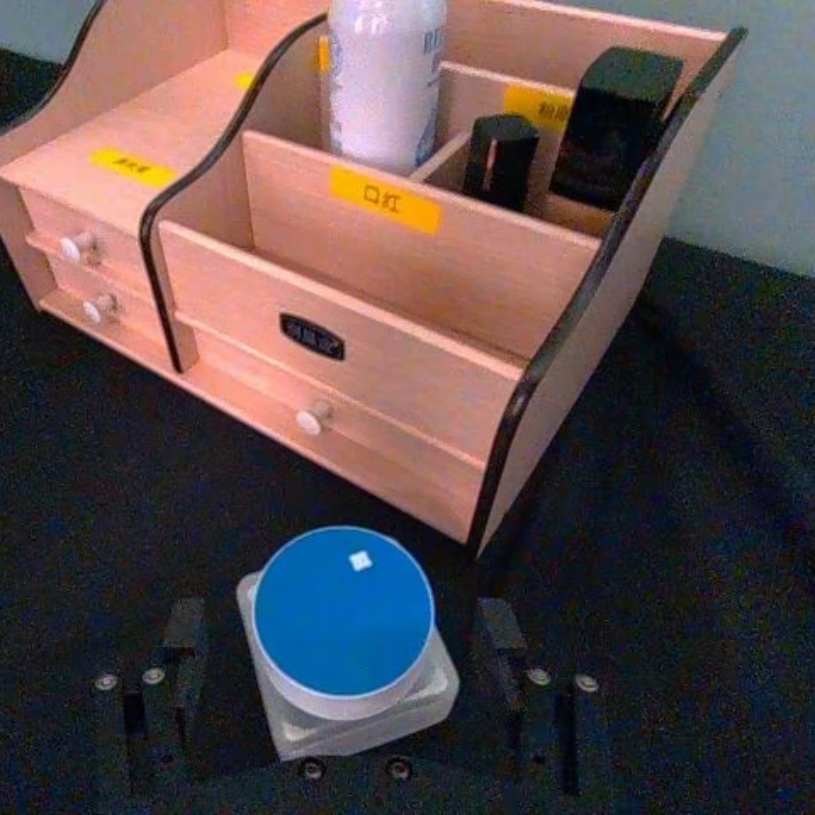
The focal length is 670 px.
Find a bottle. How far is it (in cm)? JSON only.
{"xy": [384, 41], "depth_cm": 23.9}
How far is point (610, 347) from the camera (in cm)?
34.0
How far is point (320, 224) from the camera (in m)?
0.295
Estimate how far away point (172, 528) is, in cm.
28.1
